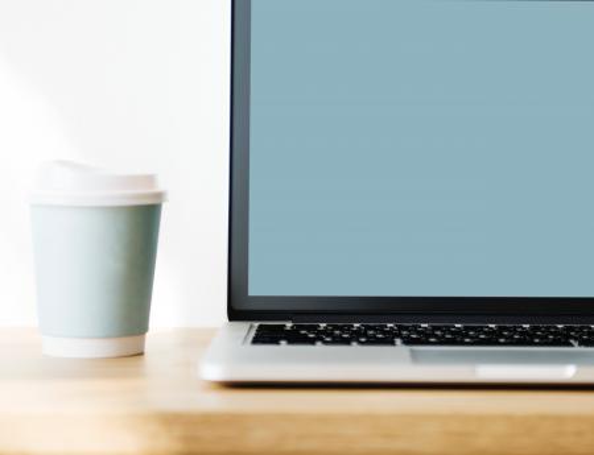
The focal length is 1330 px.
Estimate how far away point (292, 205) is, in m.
0.84
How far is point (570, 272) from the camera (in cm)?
84.1
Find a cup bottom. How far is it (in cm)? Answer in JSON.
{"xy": [93, 347], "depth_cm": 80.0}
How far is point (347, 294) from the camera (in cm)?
83.7
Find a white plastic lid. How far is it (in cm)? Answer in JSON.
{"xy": [93, 186], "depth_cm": 79.1}
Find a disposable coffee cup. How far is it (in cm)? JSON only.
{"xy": [94, 259], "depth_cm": 79.2}
